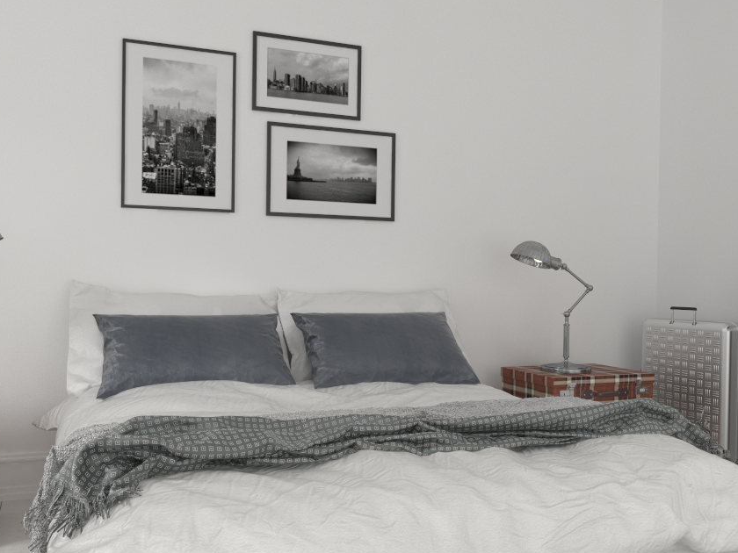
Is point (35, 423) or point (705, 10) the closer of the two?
point (35, 423)

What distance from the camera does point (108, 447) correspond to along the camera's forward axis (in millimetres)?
1975

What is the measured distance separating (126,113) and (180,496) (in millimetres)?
2480

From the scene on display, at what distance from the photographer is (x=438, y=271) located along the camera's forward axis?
443 cm

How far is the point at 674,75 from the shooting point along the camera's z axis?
16.1ft

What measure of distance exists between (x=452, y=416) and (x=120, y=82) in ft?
7.72

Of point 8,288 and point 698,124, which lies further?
point 698,124

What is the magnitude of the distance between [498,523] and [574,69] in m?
3.55

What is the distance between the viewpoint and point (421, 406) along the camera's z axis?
298 cm

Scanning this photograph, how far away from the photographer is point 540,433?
249cm

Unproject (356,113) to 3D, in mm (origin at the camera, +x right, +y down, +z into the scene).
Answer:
(-68, -881, 4237)

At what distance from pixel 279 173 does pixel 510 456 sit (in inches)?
90.7

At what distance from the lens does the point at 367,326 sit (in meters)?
3.69

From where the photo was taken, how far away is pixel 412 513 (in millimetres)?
1874

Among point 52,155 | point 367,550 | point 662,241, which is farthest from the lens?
point 662,241

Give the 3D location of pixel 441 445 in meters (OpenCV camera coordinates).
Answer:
(0.22, 0.51, 2.34)

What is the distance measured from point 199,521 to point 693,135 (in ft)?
13.4

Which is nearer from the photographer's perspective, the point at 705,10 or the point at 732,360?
the point at 732,360

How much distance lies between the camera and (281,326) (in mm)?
3990

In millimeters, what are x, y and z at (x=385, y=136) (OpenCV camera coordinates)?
(90, -771, 4302)

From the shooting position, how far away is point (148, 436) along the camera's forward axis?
2.05 meters

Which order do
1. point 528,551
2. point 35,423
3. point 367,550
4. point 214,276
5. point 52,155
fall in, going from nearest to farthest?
point 367,550, point 528,551, point 35,423, point 52,155, point 214,276

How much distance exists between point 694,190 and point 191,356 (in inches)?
127
